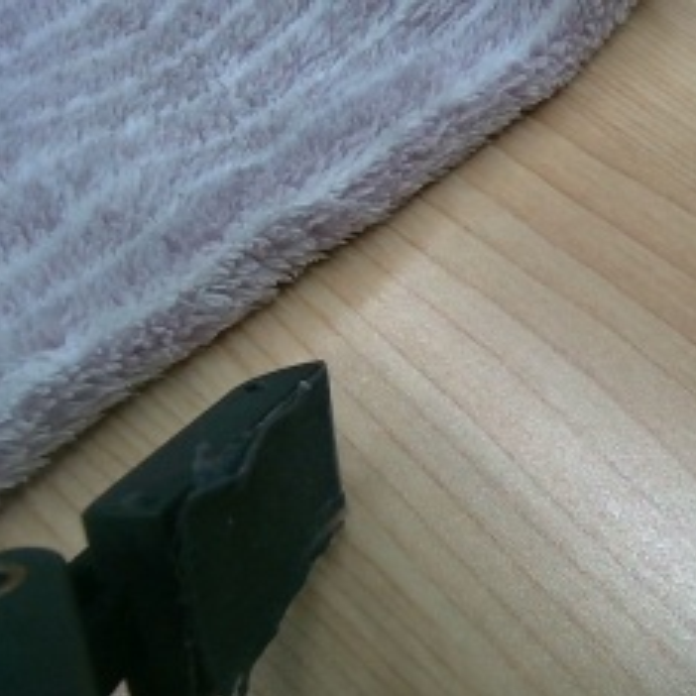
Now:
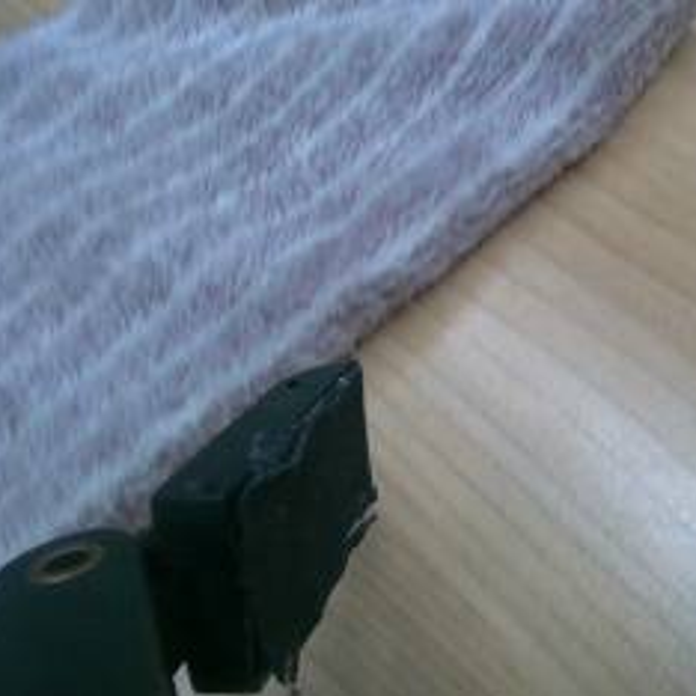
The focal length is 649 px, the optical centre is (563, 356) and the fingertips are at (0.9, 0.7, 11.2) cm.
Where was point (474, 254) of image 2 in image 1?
[419, 197]
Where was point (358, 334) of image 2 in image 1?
[281, 276]
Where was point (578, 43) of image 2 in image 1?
out of view
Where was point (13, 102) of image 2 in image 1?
out of view
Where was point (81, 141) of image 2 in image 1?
out of view
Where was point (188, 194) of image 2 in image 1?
[92, 116]
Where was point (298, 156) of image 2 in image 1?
[225, 83]
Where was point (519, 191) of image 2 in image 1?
[471, 131]
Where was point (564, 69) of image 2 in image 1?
[526, 2]
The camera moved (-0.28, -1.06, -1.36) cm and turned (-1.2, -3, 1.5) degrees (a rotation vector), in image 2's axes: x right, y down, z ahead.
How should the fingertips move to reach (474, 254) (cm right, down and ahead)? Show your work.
In image 1: (419, 197)
Lens distortion: small
Without the rotation = (419, 197) rotated by (1.2, 3, -1.5) degrees = (449, 188)
Shift in y = 188 - 254 = -66 px
Pixels from centre = 188 - 356 = -168 px
Depth = (focal length * move down - pixels from centre * move ahead) / shift = (649 * (-1.06) - (-168) * (-1.36)) / (-66) = (-687.94 - 228.48) / (-66) = -916.42 / (-66) = 13.9 cm
Right of the camera = (x - centre x) * depth / focal length = (474 - 563) * 13.9 / 649 = -1.9 cm
Down from the camera = (y - centre y) * depth / focal length = (254 - 356) * 13.9 / 649 = -2.2 cm
Offset = (right, down, depth) - fingertips = (-1.9, -2.2, 13.9) - (0.9, 0.7, 11.2) = (-2.8, -2.9, 2.7) cm
Is that point where the fingertips would close? no
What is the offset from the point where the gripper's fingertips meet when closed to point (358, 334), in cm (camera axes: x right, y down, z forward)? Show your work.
In image 1: (281, 276)
Lens distortion: small
Without the rotation = (281, 276) rotated by (1.2, 3, -1.5) degrees = (318, 271)
Shift in y = 271 - 334 = -63 px
Pixels from centre = 271 - 356 = -85 px
Depth = (focal length * move down - pixels from centre * move ahead) / shift = (649 * (-1.06) - (-85) * (-1.36)) / (-63) = (-687.94 - 115.6) / (-63) = -803.54 / (-63) = 12.8 cm
Right of the camera = (x - centre x) * depth / focal length = (358 - 563) * 12.8 / 649 = -4.0 cm
Down from the camera = (y - centre y) * depth / focal length = (334 - 356) * 12.8 / 649 = -0.4 cm
Offset = (right, down, depth) - fingertips = (-4.0, -0.4, 12.8) - (0.9, 0.7, 11.2) = (-4.9, -1.1, 1.6) cm
Is that point where the fingertips would close? no
